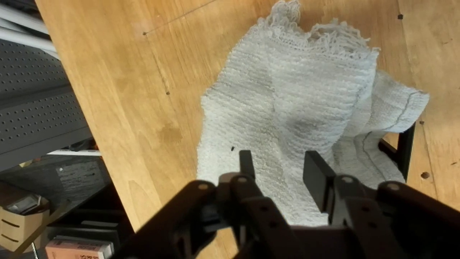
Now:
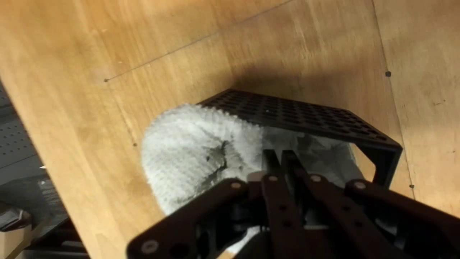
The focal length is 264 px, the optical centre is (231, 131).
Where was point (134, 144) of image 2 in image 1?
[167, 93]
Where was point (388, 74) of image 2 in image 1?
[400, 17]
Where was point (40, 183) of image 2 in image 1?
[58, 170]
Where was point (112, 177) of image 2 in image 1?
[146, 125]
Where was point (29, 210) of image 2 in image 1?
[47, 196]
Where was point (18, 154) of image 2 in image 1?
[43, 134]
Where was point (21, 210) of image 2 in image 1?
[39, 196]
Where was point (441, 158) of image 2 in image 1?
[449, 94]
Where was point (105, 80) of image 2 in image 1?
[144, 33]
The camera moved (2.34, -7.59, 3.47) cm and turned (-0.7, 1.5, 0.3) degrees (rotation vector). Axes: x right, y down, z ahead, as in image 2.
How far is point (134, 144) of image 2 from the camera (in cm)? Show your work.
Match in image 1: (167, 93)
Lens distortion: small
Corrected for the turn = (167, 93) rotated by (0.7, -1.5, -0.3) degrees = (159, 90)
Parallax in y = 90 - 144 = -54 px
Pixels from centre = 90 - 131 = -41 px
Depth = (focal length × move down - pixels from centre × move ahead) / parallax = (264 × (-7.59) - (-41) × 3.47) / (-54) = (-2003.76 - (-142.27)) / (-54) = -1861.49 / (-54) = 34.5 cm
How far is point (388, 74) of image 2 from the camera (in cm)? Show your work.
Match in image 1: (400, 17)
Lens distortion: small
Corrected for the turn = (400, 17) rotated by (0.7, -1.5, -0.3) degrees = (391, 14)
Parallax in y = 14 - 74 = -60 px
Pixels from centre = 14 - 131 = -117 px
Depth = (focal length × move down - pixels from centre × move ahead) / parallax = (264 × (-7.59) - (-117) × 3.47) / (-60) = (-2003.76 - (-405.99)) / (-60) = -1597.77 / (-60) = 26.6 cm
